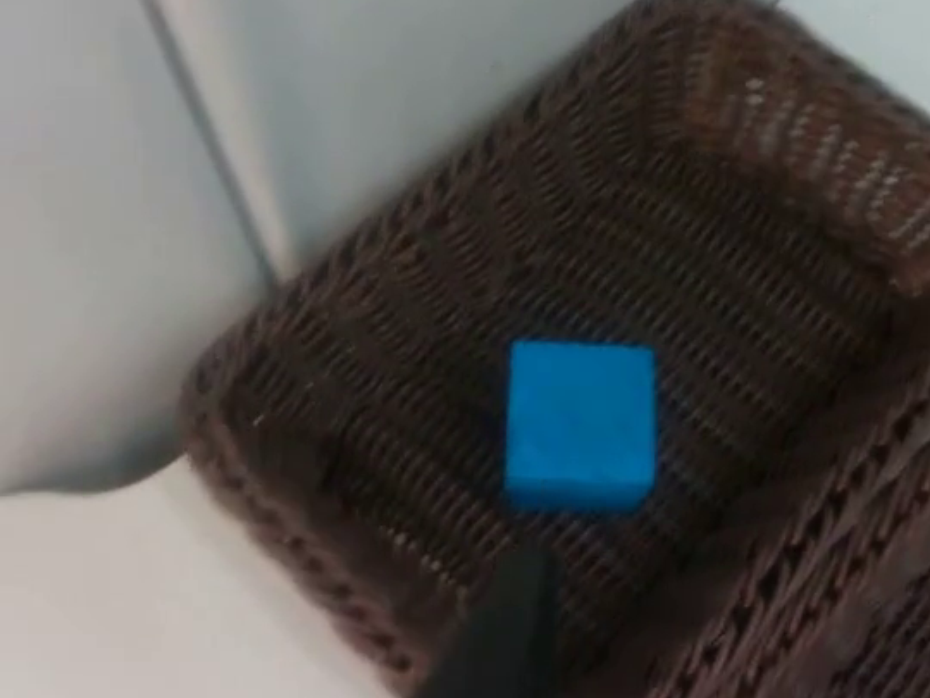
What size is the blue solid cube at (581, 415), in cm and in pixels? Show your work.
Physical size ≈ 6.0 cm
Opposite edges: (579, 511), (584, 345)
Size in pixels = √((584 - 579)² + (511 - 345)²) = 166 px
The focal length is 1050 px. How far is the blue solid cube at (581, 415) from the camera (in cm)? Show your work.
Depth = focal length · physical size / size in pixels = 1050 · 6.0 / 166 = 38.0 cm
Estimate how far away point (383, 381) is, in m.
0.411
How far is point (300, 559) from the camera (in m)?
0.325
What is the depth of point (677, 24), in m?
0.431
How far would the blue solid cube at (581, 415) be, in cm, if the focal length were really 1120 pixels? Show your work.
Depth = focal length · physical size / size in pixels = 1120 · 6.0 / 166 = 40.5 cm
